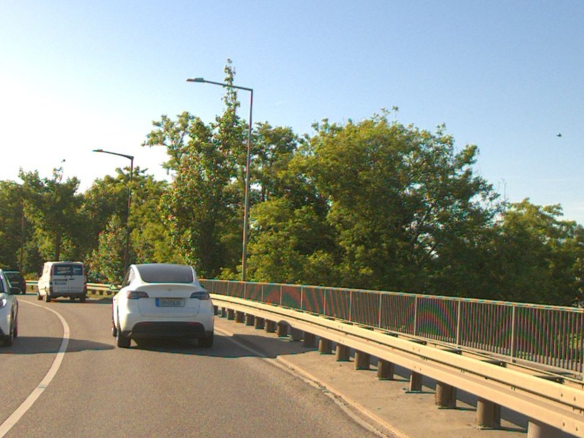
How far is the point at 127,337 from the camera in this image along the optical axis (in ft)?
59.4

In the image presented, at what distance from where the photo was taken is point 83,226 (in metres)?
64.8

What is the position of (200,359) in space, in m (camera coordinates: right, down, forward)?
(-1.62, 2.35, 16.69)

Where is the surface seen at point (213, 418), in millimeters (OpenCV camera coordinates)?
(-827, 1991, 9913)

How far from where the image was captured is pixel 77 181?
211ft

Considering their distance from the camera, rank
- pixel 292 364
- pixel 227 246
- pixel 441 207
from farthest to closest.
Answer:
pixel 227 246 → pixel 441 207 → pixel 292 364

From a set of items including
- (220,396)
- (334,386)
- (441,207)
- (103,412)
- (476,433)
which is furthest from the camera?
(441,207)

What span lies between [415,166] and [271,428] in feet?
110

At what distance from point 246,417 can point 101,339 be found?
11.4 metres

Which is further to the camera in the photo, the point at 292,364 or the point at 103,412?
the point at 292,364

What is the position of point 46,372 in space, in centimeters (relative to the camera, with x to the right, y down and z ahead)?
(-376, 223, 1436)

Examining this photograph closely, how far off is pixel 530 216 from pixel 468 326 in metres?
37.2

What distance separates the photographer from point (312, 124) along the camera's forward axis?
51.0m

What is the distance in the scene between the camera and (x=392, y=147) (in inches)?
1583

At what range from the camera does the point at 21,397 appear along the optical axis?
36.9 ft

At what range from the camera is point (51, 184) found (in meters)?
65.1

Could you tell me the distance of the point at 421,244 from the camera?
141ft

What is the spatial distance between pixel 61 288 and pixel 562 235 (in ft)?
92.9

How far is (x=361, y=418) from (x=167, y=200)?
37.3 m

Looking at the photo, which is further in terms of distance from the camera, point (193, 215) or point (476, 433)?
point (193, 215)

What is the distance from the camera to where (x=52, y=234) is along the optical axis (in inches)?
2594

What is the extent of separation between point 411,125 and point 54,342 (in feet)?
85.7
